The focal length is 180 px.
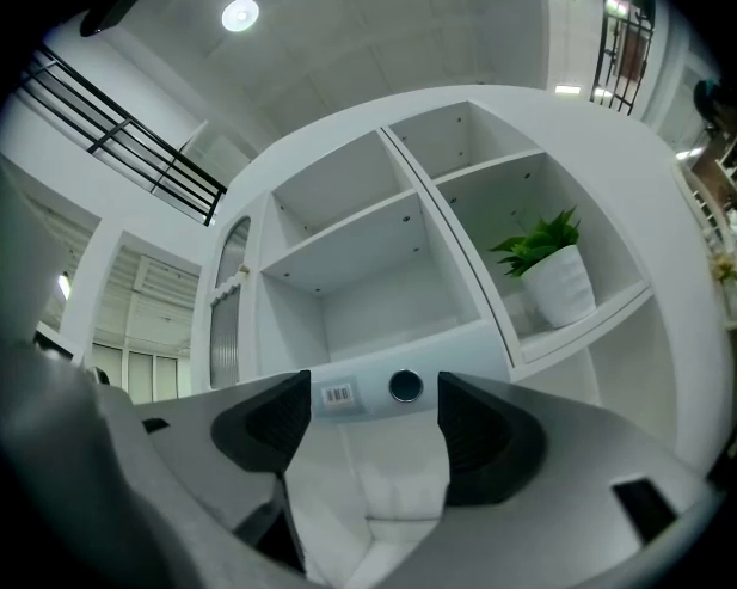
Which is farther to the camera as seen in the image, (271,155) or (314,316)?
(271,155)

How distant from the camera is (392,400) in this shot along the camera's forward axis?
5.71 inches

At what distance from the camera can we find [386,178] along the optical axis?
579 mm

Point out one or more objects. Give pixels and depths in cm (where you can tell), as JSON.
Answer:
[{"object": "potted plant", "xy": [554, 276]}, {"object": "label", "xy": [336, 397], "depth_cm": 16.1}]

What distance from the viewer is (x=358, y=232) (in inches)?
14.41

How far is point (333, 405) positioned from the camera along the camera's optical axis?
0.16m

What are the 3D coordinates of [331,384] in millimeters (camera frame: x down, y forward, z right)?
(88, 166, -36)

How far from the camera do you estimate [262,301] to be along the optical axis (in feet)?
1.26

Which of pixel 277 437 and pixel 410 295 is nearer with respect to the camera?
pixel 277 437

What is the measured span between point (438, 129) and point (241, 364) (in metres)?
0.82

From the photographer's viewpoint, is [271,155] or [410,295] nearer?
[410,295]

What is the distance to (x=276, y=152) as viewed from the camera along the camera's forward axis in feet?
5.07

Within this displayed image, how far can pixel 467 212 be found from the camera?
1.175 feet

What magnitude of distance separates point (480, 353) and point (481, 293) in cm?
10.6

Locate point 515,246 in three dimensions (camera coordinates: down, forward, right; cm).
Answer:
(-6.7, 20.9, 20.8)

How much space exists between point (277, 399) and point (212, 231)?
7.806 feet

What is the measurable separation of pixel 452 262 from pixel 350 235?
0.21 metres

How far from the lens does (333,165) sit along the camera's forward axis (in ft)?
1.65
